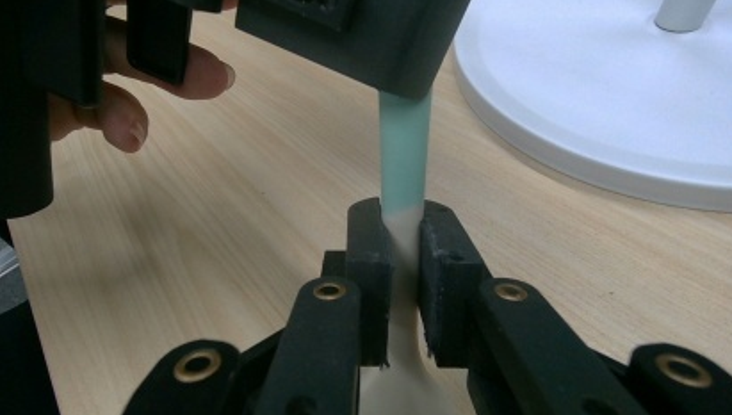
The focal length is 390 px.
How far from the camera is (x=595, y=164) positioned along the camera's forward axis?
14.6cm

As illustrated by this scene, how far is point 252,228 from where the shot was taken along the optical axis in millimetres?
171

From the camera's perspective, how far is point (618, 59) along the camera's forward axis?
0.584ft

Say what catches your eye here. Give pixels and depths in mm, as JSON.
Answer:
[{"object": "green handle", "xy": [405, 143], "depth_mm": 74}]

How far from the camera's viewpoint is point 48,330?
0.158m

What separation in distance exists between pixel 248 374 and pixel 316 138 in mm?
152

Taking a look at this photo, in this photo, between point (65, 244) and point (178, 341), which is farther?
point (65, 244)

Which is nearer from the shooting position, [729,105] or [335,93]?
[729,105]

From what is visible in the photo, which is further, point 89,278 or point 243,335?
point 89,278

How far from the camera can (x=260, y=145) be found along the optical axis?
20.4cm

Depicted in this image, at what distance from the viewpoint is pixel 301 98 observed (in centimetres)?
22.1

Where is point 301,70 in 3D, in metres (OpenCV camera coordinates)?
(-0.040, -0.085, 0.238)

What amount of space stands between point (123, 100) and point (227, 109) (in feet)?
0.315

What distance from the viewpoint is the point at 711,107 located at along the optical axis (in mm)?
152

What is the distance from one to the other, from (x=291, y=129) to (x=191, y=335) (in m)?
0.112

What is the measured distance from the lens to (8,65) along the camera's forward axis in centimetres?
10.3

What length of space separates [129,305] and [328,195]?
9.5 centimetres

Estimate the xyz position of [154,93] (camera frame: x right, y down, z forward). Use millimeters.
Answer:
(-141, -76, 254)
